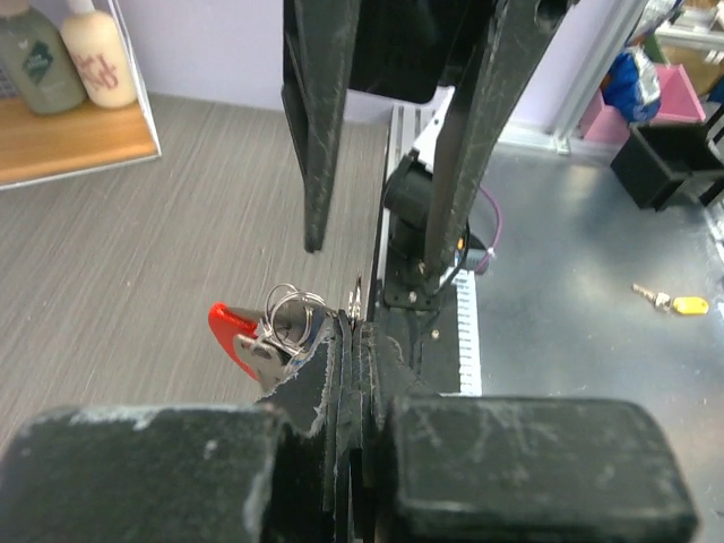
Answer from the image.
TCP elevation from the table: 13.2 inches
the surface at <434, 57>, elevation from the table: 15.2 inches
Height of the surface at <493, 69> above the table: 15.9 inches
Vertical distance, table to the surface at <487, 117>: 15.5 inches
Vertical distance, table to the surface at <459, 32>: 15.6 inches
